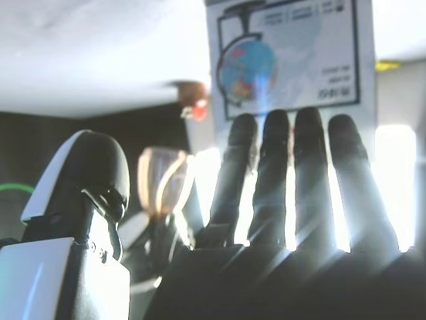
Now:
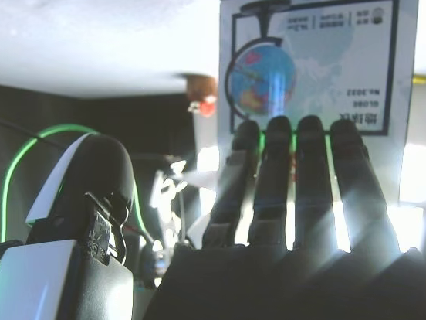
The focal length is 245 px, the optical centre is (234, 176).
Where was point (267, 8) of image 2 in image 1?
[246, 8]
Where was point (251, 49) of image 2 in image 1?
[236, 45]
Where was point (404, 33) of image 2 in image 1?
[363, 17]
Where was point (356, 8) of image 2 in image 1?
[321, 0]
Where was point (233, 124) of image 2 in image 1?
[227, 113]
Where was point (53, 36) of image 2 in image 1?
[54, 55]
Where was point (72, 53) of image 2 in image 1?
[70, 71]
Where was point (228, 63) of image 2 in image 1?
[218, 60]
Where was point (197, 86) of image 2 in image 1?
[188, 92]
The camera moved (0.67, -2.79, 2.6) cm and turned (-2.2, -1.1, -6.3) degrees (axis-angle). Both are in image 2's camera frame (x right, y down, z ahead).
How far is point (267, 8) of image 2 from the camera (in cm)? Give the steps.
In image 1: (246, 8)
Lens distortion: too large to triangulate
Depth ≈ 19.5 cm
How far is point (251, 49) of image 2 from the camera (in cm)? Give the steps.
In image 1: (236, 45)
Lens distortion: small
Corrected for the turn = (236, 45) rotated by (2.2, 1.1, 6.3) degrees = (256, 34)
Disparity in y = 34 − 49 = -15 px
Pixels from centre = 34 − 176 = -142 px
Depth = (focal length × move down − pixels from centre × move ahead) ÷ disparity = (245 × (-2.79) − (-142) × 2.6) ÷ (-15) = (-683.55 − (-369.2)) ÷ (-15) = -314.35 ÷ (-15) = 21.0 cm
